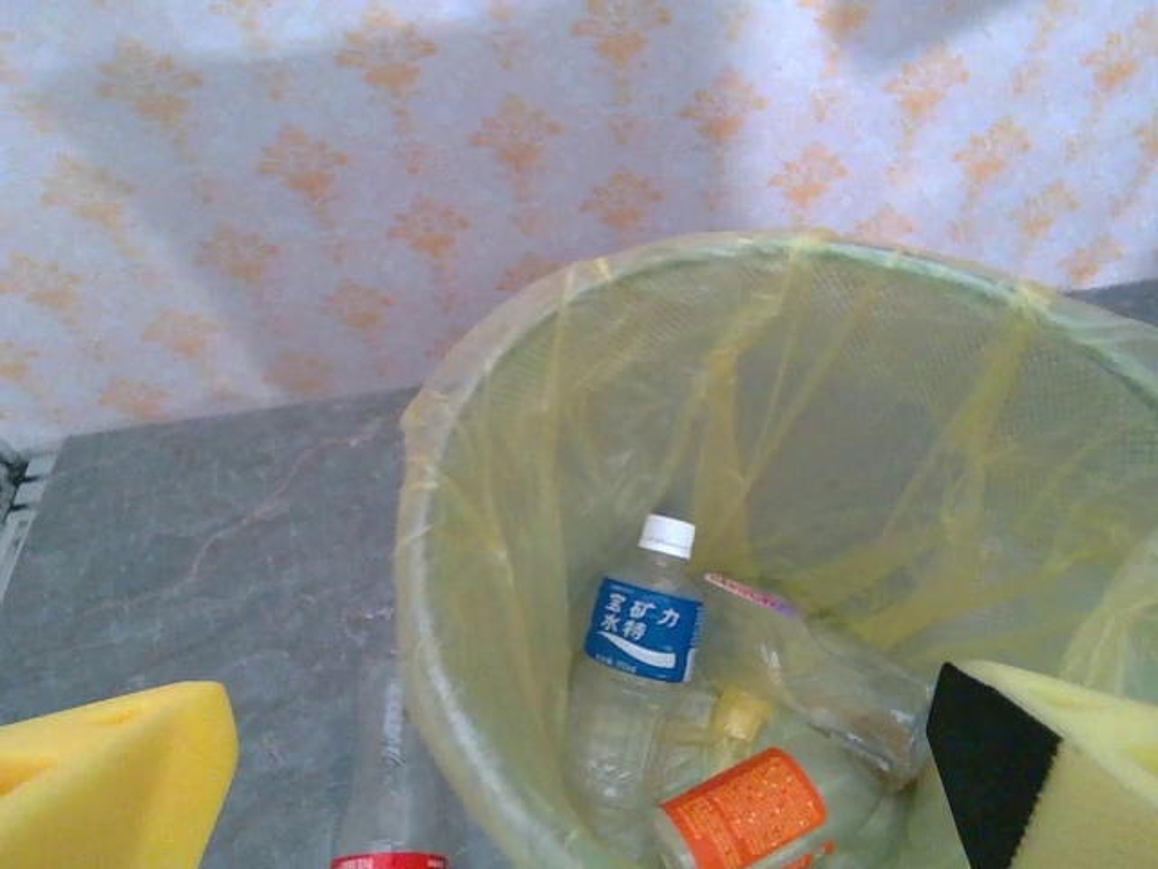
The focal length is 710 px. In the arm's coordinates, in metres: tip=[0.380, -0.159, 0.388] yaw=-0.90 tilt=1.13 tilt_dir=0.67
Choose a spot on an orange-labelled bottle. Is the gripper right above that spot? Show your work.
Orange-labelled bottle: pixel (749, 806)
Spot straight below the gripper: (590, 836)
Offset right in the picture ≈ 0.079 m
Offset up in the picture ≈ 0.047 m
Picture right, in the arm's axes = (cos(yaw), sin(yaw)) = (cos(-0.90), sin(-0.90)) = (0.622, -0.783)
Picture up, in the arm's axes = (-sin(yaw), cos(yaw)) = (0.783, 0.622)
Move = offset right × picture right + offset up × picture up = 0.079 × (0.622, -0.783) + 0.047 × (0.783, 0.622) = (0.086, -0.033) m
Goal = tip + move = (0.380, -0.159) + (0.086, -0.033) = (0.466, -0.192) m
Distance to move = √(0.086² + (-0.033)²) = 0.092 m
Lined up (within 0.02 m)? 0.092 ≥ 0.02, so no
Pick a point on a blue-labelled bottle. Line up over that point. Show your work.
Blue-labelled bottle: pixel (643, 623)
Spot straight below the gripper: (590, 836)
Offset right in the picture ≈ 0.027 m
Offset up in the picture ≈ 0.133 m
Picture right, in the arm's axes = (cos(yaw), sin(yaw)) = (cos(-0.90), sin(-0.90)) = (0.622, -0.783)
Picture up, in the arm's axes = (-sin(yaw), cos(yaw)) = (0.783, 0.622)
Move = offset right × picture right + offset up × picture up = 0.027 × (0.622, -0.783) + 0.133 × (0.783, 0.622) = (0.121, 0.062) m
Goal = tip + move = (0.380, -0.159) + (0.121, 0.062) = (0.501, -0.097) m
Distance to move = √(0.121² + 0.062²) = 0.136 m
Already lined up (within 0.02 m)? 0.136 ≥ 0.02, so no
